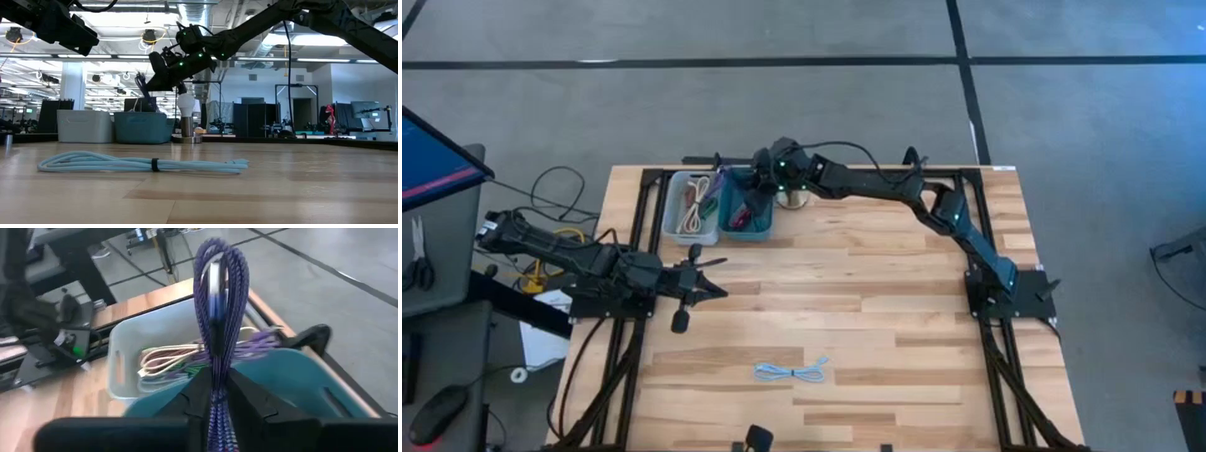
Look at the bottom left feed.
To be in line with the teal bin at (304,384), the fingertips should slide 9.8 cm right.
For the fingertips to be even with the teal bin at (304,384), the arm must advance 8.3 cm.
